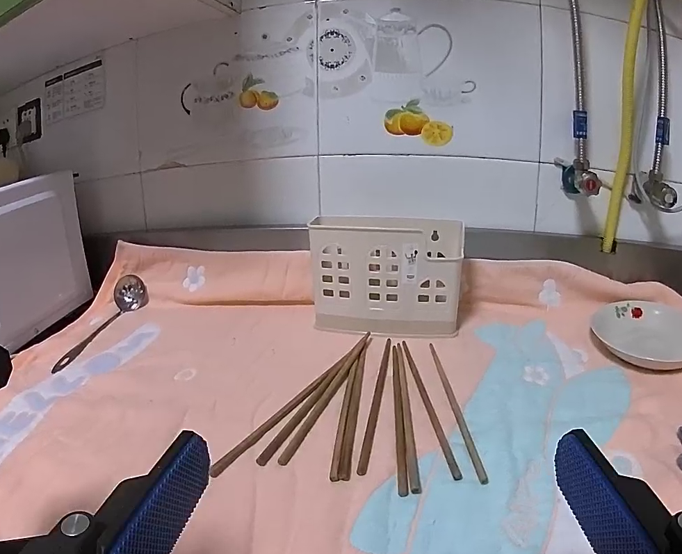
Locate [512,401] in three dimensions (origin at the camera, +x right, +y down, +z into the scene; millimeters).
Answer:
(172, 124, 395)

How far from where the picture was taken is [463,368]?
466 millimetres

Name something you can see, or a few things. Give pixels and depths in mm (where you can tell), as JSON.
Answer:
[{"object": "white dish", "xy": [651, 337], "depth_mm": 474}, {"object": "white microwave", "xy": [5, 259]}, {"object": "metal slotted spoon", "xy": [106, 322], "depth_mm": 621}, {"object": "beige slotted utensil holder", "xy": [385, 277], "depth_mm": 524}]

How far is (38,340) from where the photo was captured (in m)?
0.565

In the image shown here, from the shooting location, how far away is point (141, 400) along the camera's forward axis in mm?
420

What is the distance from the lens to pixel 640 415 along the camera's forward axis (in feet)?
1.109

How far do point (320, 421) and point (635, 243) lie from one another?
54.2 centimetres

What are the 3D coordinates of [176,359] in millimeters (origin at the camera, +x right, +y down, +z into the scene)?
(-210, 100, 506)

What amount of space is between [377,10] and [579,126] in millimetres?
333

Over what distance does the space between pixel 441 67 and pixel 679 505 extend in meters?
0.597

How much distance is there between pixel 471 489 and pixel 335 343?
0.279m

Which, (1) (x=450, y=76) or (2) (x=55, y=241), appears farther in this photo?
(2) (x=55, y=241)

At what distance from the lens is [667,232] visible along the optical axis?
550 mm

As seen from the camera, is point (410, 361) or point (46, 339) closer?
point (410, 361)

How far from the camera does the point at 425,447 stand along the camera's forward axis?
344 millimetres

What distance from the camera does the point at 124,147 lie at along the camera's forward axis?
67.9cm

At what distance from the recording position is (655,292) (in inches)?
20.64
